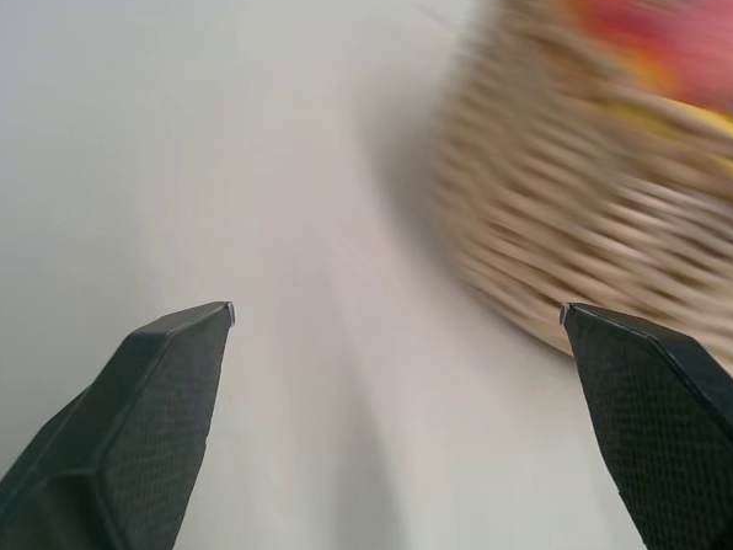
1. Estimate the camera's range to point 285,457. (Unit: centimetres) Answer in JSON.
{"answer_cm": 15.6}
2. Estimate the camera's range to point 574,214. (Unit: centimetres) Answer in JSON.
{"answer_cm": 15.3}
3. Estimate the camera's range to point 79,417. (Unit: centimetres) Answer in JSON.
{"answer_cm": 5.9}
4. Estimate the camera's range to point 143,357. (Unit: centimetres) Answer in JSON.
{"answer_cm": 6.8}
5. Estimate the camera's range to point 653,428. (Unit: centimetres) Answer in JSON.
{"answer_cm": 7.1}
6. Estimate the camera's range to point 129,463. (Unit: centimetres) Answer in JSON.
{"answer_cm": 6.0}
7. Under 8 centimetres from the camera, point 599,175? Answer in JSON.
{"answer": false}
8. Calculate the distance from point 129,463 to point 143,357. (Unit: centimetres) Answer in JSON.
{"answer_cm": 1.5}
